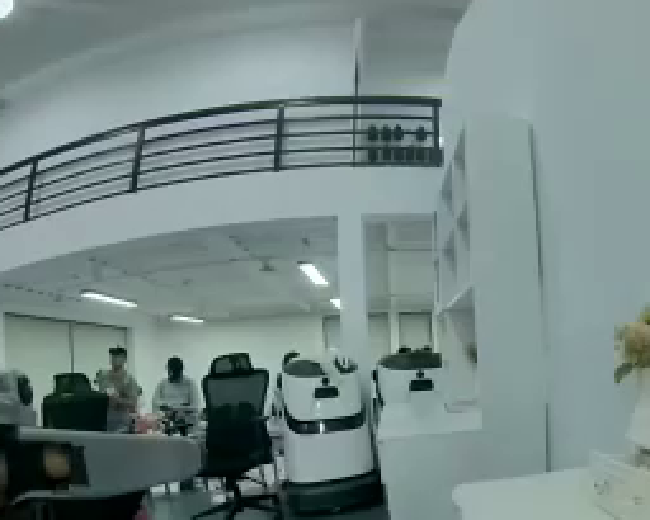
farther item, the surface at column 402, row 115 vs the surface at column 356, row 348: the surface at column 402, row 115
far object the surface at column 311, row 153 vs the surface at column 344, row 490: the surface at column 311, row 153
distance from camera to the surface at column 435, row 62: 4.22m
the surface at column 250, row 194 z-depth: 3.83m
